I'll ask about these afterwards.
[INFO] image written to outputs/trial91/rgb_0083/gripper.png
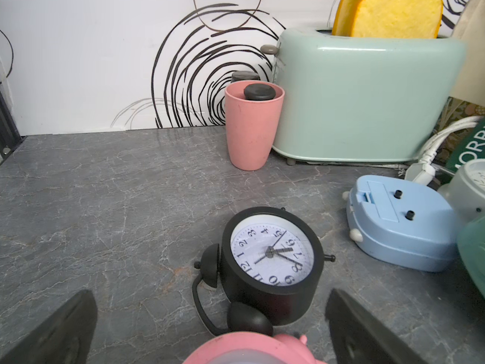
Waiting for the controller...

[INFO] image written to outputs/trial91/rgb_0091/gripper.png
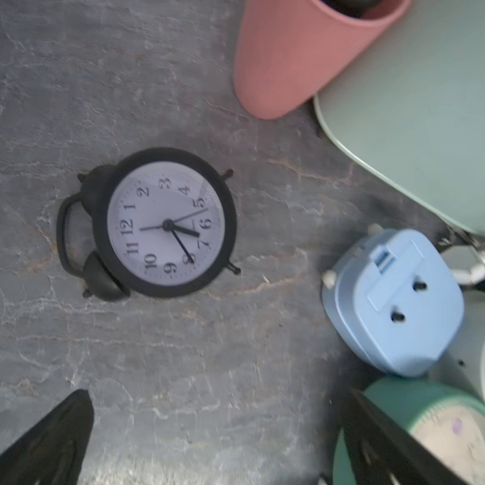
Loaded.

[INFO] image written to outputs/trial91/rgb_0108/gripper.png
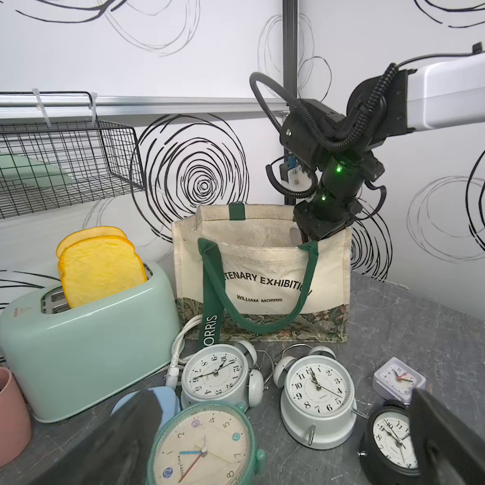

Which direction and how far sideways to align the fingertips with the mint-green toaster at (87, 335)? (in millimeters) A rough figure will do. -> 280 mm left
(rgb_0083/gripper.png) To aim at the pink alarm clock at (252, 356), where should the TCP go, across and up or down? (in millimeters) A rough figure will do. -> 26 mm right, then 92 mm down
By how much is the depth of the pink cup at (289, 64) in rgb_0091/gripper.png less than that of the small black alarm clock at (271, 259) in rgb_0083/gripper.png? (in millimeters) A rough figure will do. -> 61 mm
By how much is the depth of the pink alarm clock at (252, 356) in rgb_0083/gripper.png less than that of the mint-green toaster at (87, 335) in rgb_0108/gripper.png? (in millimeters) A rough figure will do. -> 227 mm
